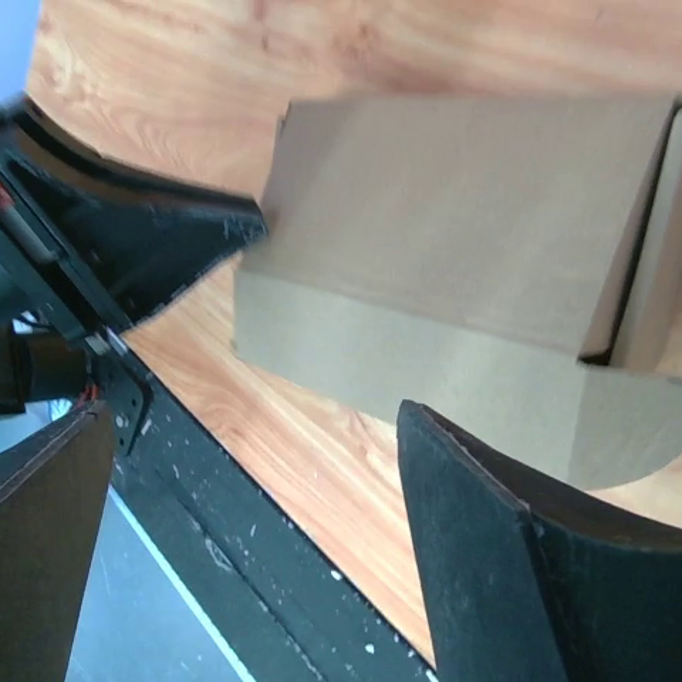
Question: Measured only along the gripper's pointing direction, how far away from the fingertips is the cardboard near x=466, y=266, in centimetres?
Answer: 8.5 centimeters

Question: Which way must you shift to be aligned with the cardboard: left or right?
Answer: Right

